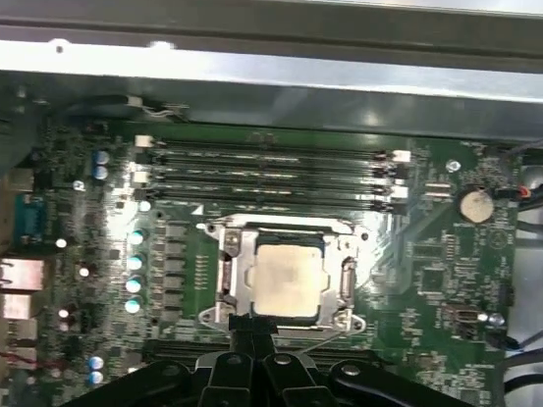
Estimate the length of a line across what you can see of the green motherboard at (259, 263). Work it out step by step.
True size: about 28.6 cm
Edges: (43, 263), (511, 265)
Size in pixels = sqrt((511 - 43)^2 + (265 - 263)^2) = 468 px
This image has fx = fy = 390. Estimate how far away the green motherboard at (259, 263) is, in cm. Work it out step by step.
Depth = focal length * true size / size in pixels = 390 * 28.6 / 468 = 23.8 cm
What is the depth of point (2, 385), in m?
0.219
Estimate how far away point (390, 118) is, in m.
0.197
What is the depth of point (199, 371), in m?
0.112
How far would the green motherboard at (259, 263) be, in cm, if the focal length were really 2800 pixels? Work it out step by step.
Depth = focal length * true size / size in pixels = 2800 * 28.6 / 468 = 171.1 cm
